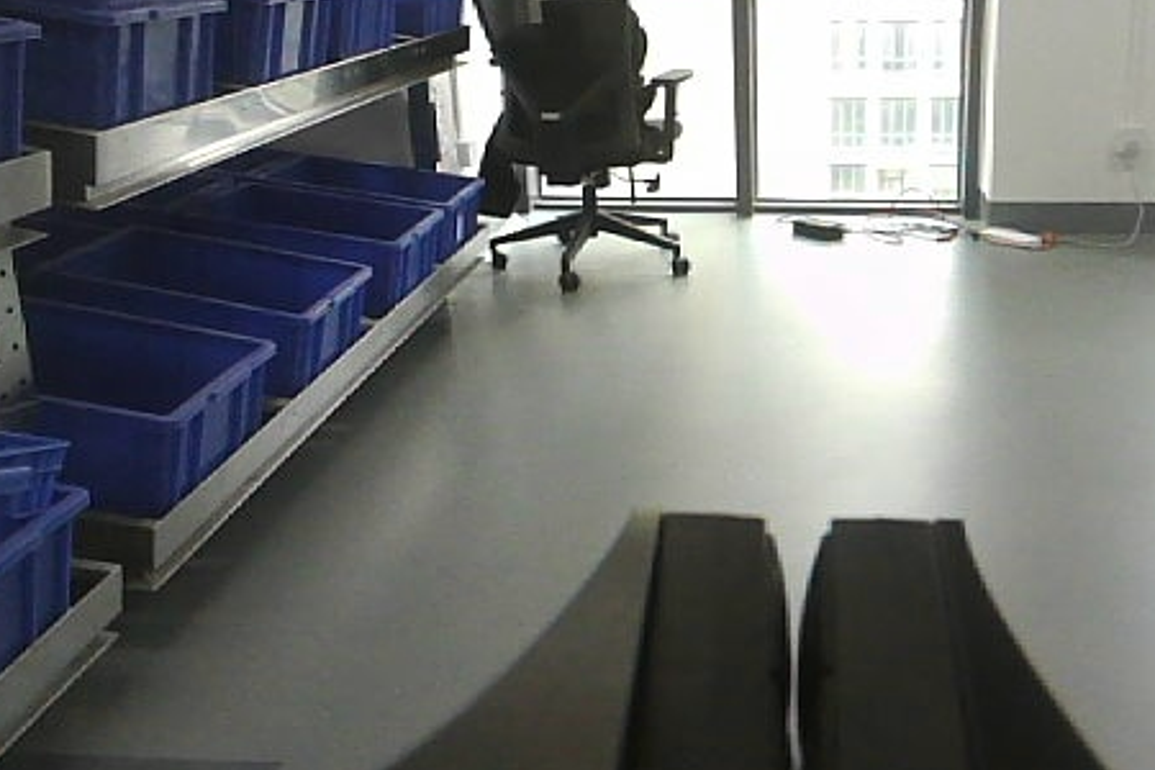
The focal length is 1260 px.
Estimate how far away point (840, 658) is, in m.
0.094
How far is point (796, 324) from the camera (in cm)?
326.2
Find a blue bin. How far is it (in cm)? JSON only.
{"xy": [137, 417], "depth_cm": 173.9}
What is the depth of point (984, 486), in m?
2.302
